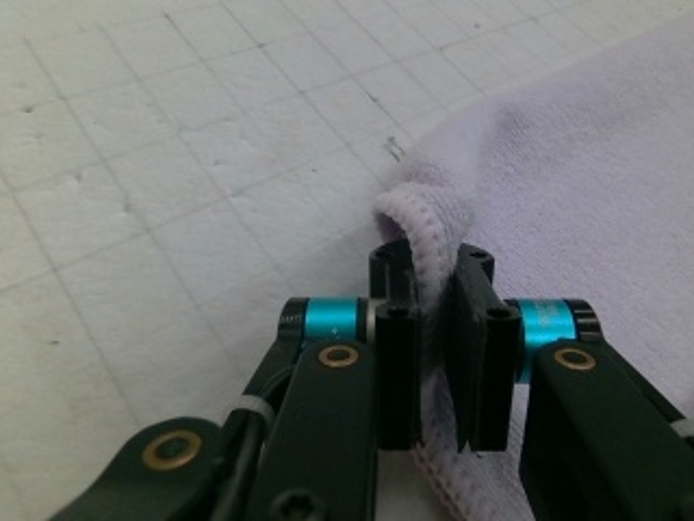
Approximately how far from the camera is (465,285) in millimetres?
87

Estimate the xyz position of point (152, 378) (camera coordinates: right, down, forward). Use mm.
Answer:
(-38, 23, 96)

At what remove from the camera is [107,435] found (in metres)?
0.090

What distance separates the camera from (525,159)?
160 millimetres

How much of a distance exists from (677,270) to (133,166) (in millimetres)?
165

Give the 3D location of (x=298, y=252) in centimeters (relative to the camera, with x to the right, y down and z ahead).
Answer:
(-1.2, -0.2, 11.7)

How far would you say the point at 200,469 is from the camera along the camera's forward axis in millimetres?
54

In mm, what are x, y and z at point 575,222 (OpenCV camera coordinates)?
(75, -12, 149)

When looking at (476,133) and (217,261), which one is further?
(476,133)

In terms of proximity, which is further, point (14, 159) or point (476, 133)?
point (476, 133)

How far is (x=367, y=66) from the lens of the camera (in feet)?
0.520

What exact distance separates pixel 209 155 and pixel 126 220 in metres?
0.027

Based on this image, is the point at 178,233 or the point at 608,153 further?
the point at 608,153

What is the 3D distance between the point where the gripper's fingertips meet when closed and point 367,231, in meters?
0.020

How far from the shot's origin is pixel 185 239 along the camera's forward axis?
0.371 feet

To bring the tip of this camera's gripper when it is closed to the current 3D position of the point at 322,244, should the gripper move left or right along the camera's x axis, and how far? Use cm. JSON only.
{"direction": "left", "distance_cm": 2.4}

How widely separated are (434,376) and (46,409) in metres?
0.073

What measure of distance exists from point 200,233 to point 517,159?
107mm

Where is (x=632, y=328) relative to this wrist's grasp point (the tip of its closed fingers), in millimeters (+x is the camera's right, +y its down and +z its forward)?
(56, 10, 5)

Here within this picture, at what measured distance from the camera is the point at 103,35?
14.3cm

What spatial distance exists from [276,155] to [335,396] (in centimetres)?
8.4

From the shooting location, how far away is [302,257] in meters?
0.116

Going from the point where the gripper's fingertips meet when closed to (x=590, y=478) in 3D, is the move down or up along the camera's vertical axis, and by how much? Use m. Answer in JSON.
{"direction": "down", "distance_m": 0.018}

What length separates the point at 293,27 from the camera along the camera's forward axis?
0.162m

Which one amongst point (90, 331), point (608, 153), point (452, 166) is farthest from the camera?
point (608, 153)

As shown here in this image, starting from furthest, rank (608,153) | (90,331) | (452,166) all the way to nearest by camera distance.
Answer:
(608,153), (452,166), (90,331)

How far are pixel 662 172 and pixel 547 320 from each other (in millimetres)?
134
